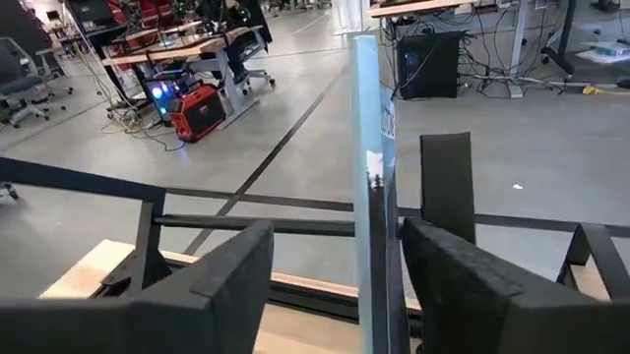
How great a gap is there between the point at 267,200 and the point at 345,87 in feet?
5.785

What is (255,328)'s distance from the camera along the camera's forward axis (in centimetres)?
8.1

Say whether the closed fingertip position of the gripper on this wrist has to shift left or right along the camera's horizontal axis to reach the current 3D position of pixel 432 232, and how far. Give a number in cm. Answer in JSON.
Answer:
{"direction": "right", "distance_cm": 2.3}

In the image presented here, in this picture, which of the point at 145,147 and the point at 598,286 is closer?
the point at 598,286

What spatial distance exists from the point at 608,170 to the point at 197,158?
264.9cm

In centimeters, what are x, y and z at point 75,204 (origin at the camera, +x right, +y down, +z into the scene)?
(-170.5, 20.8, 225.6)

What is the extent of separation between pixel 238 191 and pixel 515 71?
231.5 centimetres

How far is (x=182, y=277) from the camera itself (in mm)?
63

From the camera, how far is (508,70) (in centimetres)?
244.6

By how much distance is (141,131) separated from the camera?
3389mm

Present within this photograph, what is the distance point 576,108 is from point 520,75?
54.9 centimetres

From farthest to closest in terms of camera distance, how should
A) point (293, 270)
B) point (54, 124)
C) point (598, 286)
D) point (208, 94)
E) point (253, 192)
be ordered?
1. point (54, 124)
2. point (208, 94)
3. point (253, 192)
4. point (293, 270)
5. point (598, 286)

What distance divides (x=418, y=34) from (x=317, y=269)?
1929 millimetres

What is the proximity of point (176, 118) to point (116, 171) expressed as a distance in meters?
0.684

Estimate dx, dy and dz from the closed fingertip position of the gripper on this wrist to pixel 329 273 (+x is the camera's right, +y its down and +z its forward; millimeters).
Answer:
(58, 425, 1321)

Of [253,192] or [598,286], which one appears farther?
[253,192]

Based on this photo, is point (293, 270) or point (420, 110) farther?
point (420, 110)

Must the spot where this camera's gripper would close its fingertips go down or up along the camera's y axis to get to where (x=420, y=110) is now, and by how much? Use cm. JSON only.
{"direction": "up", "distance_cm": 51.8}

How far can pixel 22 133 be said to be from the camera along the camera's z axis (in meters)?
4.136

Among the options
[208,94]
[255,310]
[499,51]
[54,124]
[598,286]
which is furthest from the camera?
[54,124]

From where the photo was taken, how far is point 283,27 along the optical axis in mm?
5229

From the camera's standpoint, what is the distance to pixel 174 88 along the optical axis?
295.0 cm

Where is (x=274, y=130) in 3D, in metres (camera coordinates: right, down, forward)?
(-0.349, -0.392, 2.799)

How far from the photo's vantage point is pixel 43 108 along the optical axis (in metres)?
4.219

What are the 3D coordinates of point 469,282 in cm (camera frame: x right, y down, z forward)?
(3.4, 2.4, 7.0)

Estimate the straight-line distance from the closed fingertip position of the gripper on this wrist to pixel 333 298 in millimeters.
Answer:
276

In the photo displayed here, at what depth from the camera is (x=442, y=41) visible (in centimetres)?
232.3
